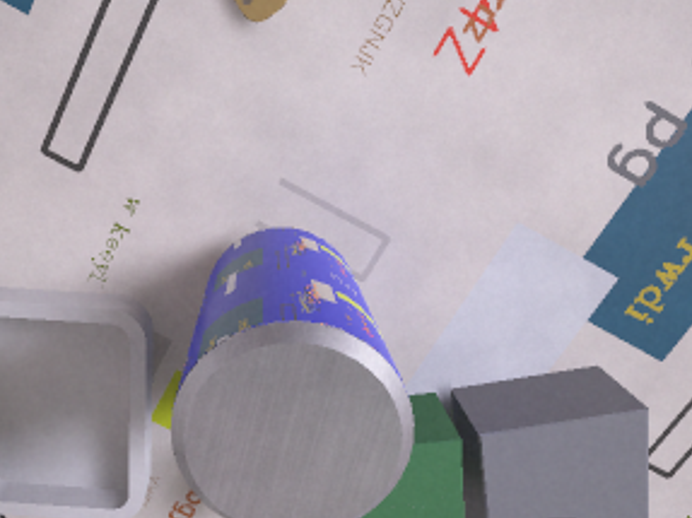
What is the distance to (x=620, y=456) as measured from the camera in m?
0.276

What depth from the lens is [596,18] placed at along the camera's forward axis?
0.893ft

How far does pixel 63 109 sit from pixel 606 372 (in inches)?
10.43

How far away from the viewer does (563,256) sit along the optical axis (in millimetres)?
297

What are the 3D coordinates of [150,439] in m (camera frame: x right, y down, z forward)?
(-0.093, 0.086, 0.293)

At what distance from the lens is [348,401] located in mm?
167

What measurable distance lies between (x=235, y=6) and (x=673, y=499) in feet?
1.007

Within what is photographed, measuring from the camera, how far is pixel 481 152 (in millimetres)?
280

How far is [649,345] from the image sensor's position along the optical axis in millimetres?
313

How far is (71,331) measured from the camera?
27.4 cm

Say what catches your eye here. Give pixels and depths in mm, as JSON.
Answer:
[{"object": "tray", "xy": [54, 403], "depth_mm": 282}, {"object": "box", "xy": [541, 475], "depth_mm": 275}, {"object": "can", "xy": [288, 391], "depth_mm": 165}]

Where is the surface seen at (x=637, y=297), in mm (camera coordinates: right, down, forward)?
(125, 18, 306)

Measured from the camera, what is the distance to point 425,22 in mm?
264
